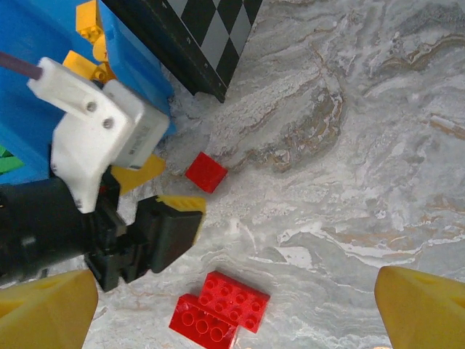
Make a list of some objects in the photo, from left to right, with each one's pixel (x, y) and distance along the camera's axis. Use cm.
- green toy brick: [7, 164]; 36.5 cm
- blue plastic bin: [30, 30]; 34.4 cm
- yellow toy brick: [89, 23]; 36.4 cm
- yellow toy brick: [99, 51]; 34.9 cm
- yellow toy brick: [128, 179]; 26.1 cm
- red toy brick: [192, 320]; 27.8 cm
- red toy brick: [204, 171]; 29.8 cm
- black and white chessboard: [221, 29]; 27.5 cm
- red toy brick: [243, 305]; 26.6 cm

